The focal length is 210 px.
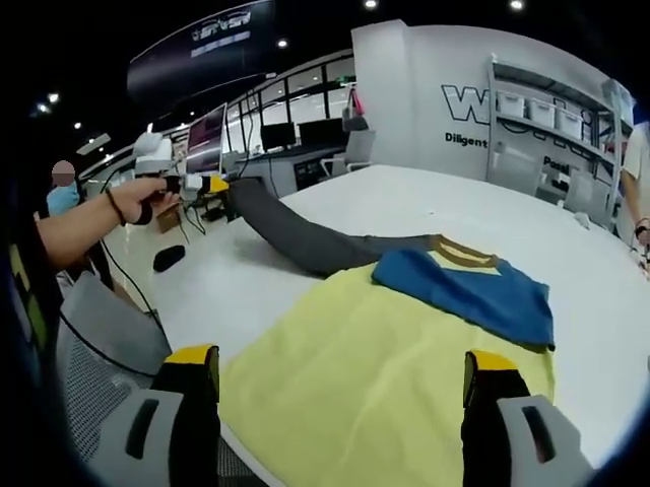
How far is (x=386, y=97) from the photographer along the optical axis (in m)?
2.067

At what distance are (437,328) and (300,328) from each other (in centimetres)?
16.4

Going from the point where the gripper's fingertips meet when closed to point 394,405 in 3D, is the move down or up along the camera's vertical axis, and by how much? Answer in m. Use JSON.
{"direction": "down", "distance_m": 0.083}

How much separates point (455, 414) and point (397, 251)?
0.818ft

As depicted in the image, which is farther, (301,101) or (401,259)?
(301,101)

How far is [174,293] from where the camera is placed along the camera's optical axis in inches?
12.38

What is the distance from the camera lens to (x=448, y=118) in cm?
190.5

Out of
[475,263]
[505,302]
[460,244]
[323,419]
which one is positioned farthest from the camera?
[460,244]

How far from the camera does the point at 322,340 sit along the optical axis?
228 millimetres

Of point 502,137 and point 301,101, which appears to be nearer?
point 502,137

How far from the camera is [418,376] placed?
0.177 metres

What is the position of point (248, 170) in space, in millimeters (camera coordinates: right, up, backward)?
(-1131, 1068, -2427)

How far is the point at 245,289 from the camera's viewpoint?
0.317 meters

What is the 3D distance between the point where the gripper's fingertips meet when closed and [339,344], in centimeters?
10.4

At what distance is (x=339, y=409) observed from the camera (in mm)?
159

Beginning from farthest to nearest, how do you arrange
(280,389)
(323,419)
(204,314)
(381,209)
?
1. (381,209)
2. (204,314)
3. (280,389)
4. (323,419)

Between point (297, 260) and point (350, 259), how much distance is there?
0.291 feet

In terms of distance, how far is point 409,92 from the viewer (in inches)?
75.65

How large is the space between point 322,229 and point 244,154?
321.6cm

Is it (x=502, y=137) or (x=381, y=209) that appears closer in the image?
(x=381, y=209)

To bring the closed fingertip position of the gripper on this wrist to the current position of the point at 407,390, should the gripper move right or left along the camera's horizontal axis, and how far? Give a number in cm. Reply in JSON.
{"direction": "right", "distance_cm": 5.6}

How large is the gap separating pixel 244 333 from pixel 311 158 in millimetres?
2278

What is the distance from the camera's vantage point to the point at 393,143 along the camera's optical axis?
236.6 cm

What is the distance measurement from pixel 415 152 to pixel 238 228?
2503 mm

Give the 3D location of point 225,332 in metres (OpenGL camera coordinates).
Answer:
(-0.147, -0.103, -0.244)

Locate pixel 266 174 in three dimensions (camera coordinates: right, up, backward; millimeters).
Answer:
(-817, 937, -2277)

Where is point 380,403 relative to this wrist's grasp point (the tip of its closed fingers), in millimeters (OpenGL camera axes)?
(29, -81, -32)
